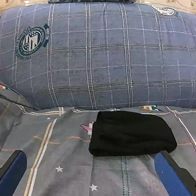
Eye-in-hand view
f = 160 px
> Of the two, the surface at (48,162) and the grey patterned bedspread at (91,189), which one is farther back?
surface at (48,162)
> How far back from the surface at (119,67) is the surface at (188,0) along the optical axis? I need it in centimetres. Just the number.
14.9
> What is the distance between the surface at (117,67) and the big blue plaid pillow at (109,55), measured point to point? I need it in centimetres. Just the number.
5.8
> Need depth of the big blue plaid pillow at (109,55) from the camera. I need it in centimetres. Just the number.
62.0
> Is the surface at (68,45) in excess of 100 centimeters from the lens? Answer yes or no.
no
